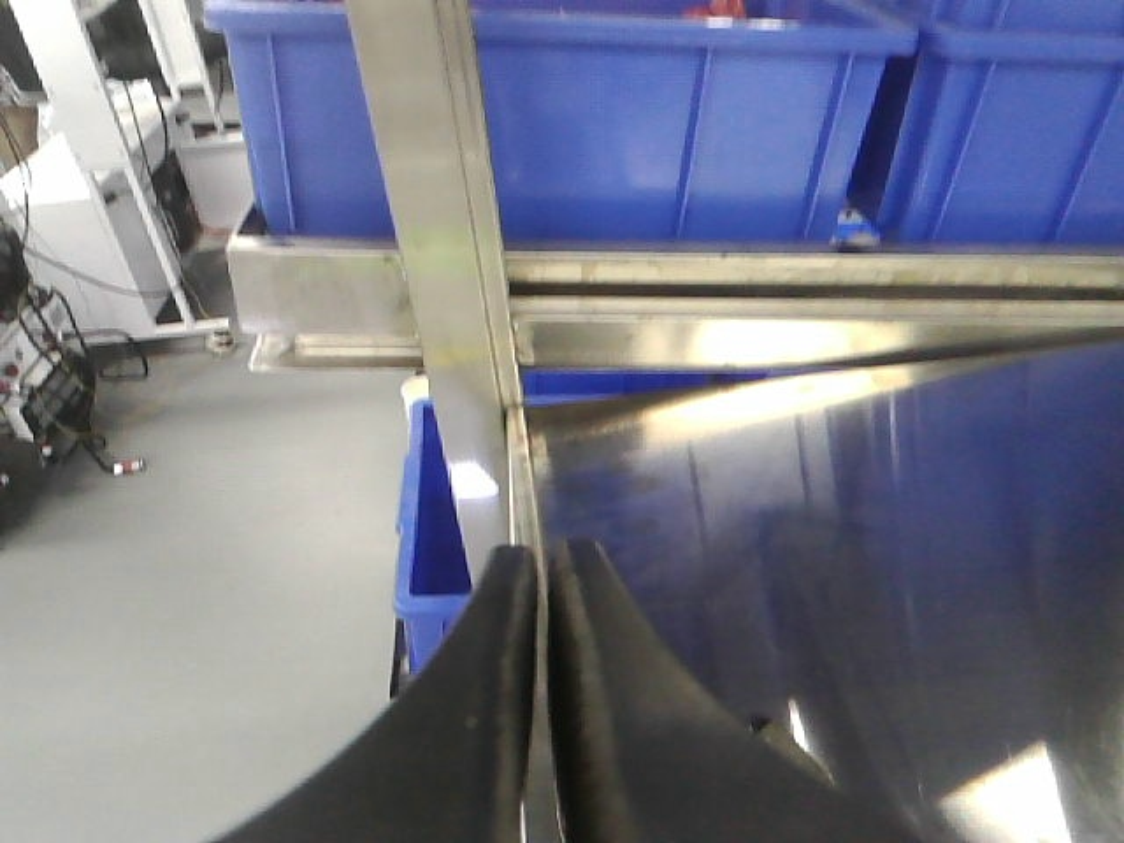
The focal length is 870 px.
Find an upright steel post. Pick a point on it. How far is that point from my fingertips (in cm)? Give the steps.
Where the fingertips would meet: pixel (543, 604), depth ≈ 12.0 cm
Upright steel post: pixel (431, 211), depth ≈ 53.8 cm
Ahead = object depth - fingertip depth = 53.8 - 12.0 = 41.8 cm
Right of the fingertips ≈ -6.9 cm
Down from the fingertips ≈ -14.0 cm
Straight-line distance = sqrt(ahead^2 + right^2 + down^2) = sqrt(41.8^2 + (-6.9)^2 + (-14.0)^2) = 44.6 cm
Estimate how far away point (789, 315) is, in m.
0.616
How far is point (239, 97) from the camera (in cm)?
58.9
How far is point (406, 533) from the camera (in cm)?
93.6
